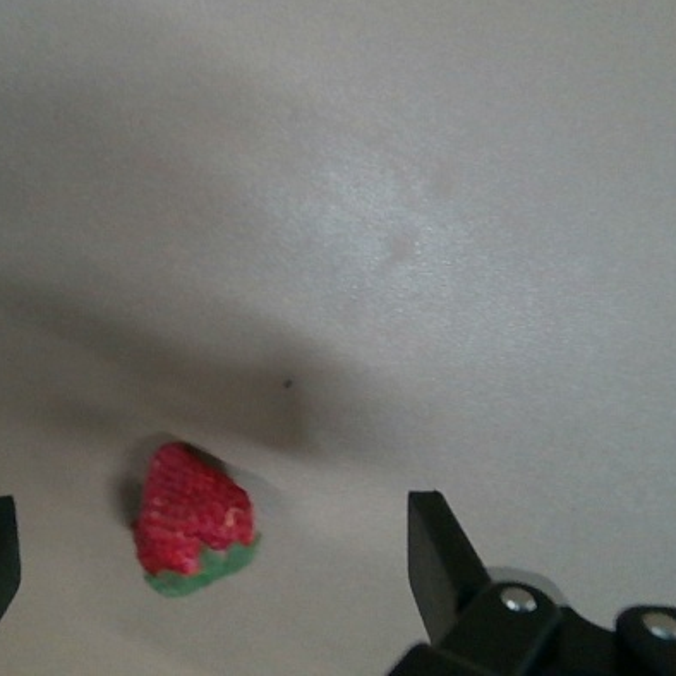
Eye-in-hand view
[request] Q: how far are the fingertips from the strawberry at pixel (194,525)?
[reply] 0.006 m.
